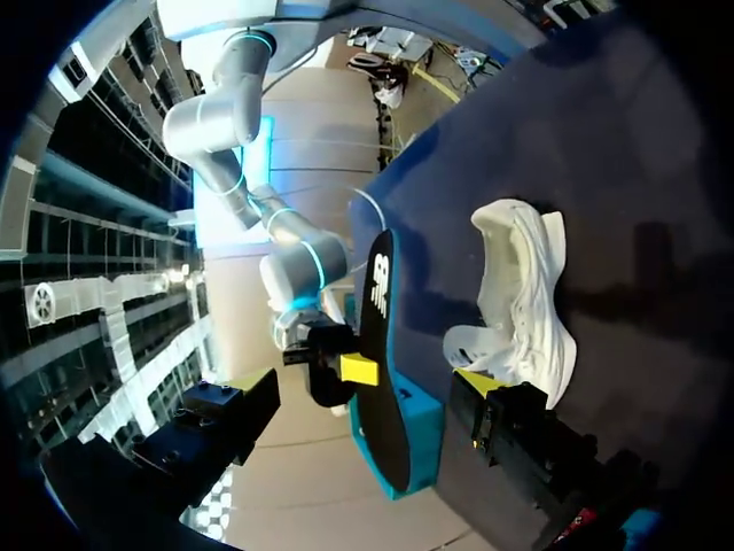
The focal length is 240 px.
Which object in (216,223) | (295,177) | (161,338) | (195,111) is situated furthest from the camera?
(161,338)

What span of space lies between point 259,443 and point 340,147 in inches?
123.20

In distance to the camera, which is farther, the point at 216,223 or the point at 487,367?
the point at 216,223

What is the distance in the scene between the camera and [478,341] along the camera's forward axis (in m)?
0.244

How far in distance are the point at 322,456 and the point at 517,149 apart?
2627 millimetres

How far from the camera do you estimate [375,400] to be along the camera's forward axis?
20.3 cm

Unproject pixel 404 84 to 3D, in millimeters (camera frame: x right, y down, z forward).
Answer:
(384, -1930, 1778)

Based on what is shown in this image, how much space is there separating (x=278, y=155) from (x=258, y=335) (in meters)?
1.810

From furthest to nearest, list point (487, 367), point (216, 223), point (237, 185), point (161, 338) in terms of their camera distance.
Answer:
point (161, 338), point (216, 223), point (237, 185), point (487, 367)

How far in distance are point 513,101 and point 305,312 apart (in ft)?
1.579

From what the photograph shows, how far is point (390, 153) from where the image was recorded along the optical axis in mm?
2215

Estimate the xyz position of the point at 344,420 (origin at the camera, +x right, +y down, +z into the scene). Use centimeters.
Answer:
(-21.8, 148.4, 227.9)

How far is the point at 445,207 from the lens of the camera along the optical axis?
466mm

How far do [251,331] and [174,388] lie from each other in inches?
181.96

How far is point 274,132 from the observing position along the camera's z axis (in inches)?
74.59

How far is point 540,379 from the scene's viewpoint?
0.692 ft

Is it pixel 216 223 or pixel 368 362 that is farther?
pixel 216 223

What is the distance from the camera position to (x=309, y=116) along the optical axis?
200.2 centimetres

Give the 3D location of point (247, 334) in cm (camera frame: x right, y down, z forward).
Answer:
(-123.2, 55.6, 228.3)

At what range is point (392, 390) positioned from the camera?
0.179 metres

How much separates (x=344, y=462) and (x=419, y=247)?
7.594 ft

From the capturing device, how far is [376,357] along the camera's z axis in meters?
0.201

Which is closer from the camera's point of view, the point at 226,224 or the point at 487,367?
the point at 487,367
